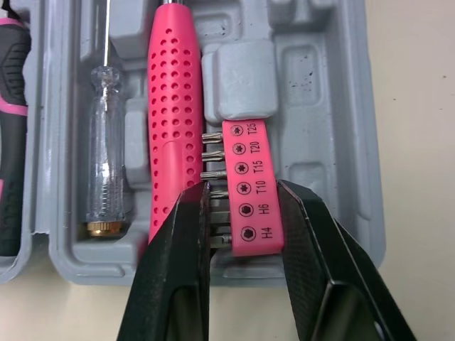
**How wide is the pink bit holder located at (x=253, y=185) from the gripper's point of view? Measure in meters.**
0.016 m

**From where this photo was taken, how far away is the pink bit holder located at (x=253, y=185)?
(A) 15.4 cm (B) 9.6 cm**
B

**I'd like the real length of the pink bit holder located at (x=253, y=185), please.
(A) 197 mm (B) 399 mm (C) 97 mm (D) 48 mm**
D

